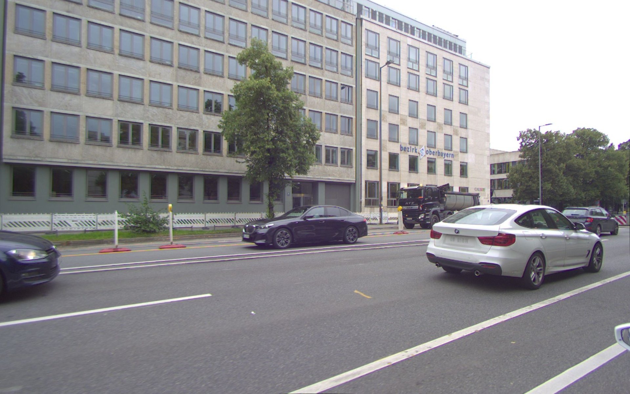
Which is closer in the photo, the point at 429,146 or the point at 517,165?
the point at 429,146

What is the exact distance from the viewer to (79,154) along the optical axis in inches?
816

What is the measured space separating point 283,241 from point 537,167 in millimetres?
62276

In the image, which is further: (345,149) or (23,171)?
(345,149)

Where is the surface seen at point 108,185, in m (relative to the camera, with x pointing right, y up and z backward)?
(-14.13, 0.89, -21.79)

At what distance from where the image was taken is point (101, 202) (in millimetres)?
21628

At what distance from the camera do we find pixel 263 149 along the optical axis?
19191 mm

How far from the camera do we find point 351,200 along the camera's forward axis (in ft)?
107

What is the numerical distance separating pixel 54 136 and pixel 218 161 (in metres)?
10.1

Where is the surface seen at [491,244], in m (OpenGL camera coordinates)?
(2.81, -0.70, -5.21)

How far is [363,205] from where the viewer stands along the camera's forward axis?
32.7 meters

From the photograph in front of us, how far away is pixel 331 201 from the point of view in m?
31.4

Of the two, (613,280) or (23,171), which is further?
(23,171)

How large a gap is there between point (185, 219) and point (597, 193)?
8476 cm

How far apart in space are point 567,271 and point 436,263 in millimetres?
3926

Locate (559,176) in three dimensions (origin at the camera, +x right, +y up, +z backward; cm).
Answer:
(4416, 402, -5892)

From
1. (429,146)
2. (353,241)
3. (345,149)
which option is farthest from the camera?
(429,146)

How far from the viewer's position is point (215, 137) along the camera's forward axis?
29.2 m

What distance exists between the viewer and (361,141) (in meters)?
32.7

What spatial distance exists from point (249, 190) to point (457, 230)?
1157 inches

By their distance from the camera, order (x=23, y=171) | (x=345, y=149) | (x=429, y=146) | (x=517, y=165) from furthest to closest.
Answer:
(x=517, y=165) → (x=429, y=146) → (x=345, y=149) → (x=23, y=171)

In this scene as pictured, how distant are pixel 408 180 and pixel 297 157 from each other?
57.5 feet

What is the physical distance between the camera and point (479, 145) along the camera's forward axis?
43.0 meters
